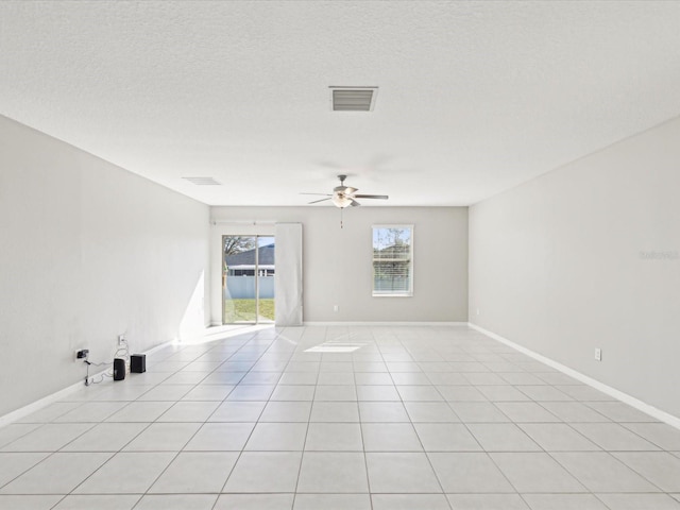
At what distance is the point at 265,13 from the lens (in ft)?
5.74

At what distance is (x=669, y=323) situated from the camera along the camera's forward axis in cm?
315

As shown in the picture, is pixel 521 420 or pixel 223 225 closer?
pixel 521 420

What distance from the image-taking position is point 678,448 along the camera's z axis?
2723 mm

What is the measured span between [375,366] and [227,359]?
2125mm

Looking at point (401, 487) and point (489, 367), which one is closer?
point (401, 487)

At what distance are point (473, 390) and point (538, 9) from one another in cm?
353

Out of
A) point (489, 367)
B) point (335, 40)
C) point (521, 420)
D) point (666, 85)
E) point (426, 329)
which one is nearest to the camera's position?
point (335, 40)

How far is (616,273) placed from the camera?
373 centimetres

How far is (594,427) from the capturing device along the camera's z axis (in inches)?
121

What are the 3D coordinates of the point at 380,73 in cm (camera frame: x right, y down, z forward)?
(26, -115, 231)

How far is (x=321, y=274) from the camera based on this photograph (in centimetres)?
798

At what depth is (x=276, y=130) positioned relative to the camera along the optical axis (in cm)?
331

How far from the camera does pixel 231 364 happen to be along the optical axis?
4.96 m

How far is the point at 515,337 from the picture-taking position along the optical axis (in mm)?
5848

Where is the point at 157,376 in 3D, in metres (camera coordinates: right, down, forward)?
(-2.25, 1.50, 4.47)

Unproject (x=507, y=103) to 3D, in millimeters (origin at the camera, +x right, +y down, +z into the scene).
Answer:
(1269, -1148, 2750)

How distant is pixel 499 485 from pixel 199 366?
3.92 metres

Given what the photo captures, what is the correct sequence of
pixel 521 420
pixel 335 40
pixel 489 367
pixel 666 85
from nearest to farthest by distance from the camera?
pixel 335 40 → pixel 666 85 → pixel 521 420 → pixel 489 367

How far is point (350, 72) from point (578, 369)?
4.25m

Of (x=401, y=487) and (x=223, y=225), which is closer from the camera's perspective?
(x=401, y=487)

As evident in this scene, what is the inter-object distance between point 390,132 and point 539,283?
3.33 metres

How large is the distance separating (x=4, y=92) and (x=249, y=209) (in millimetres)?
5418
